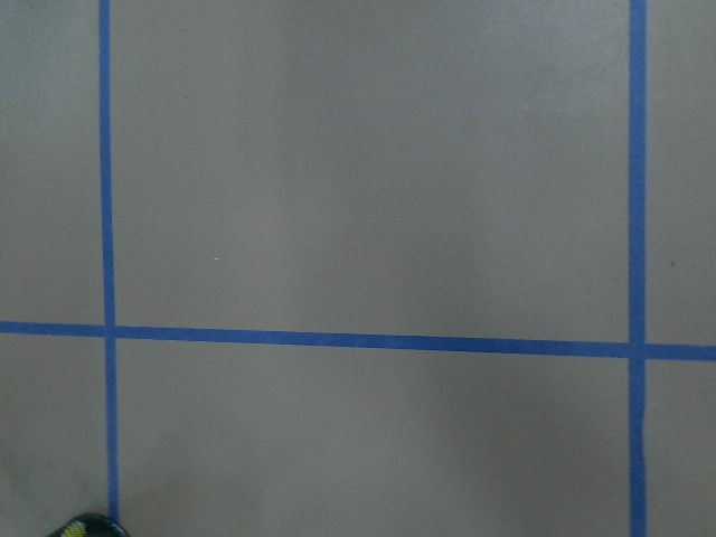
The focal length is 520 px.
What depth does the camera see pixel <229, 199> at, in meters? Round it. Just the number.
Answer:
0.40
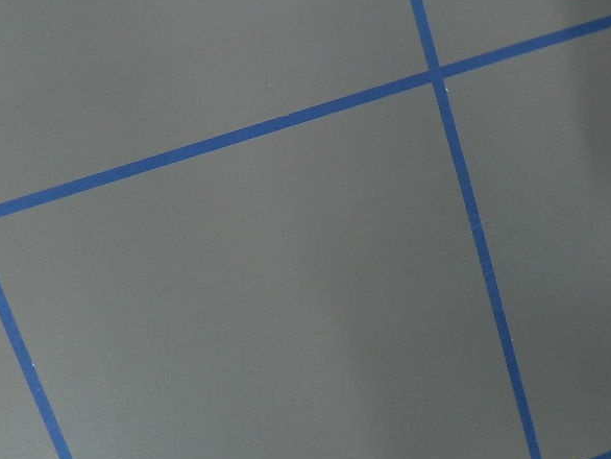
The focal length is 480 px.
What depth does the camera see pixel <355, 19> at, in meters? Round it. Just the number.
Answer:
0.41
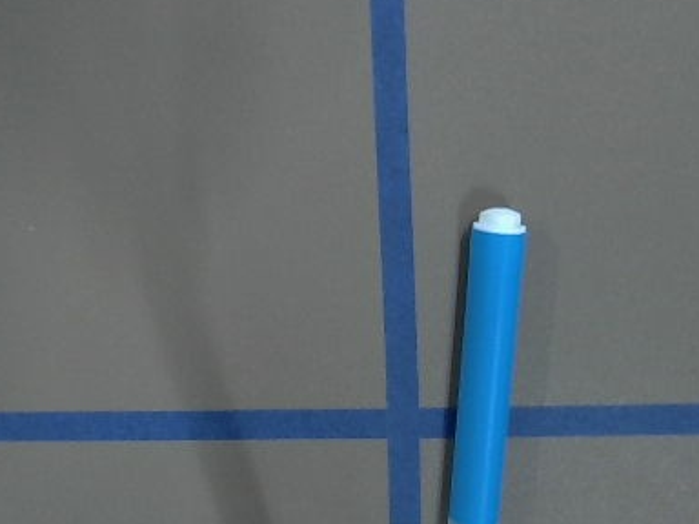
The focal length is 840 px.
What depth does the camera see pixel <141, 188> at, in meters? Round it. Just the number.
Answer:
0.25
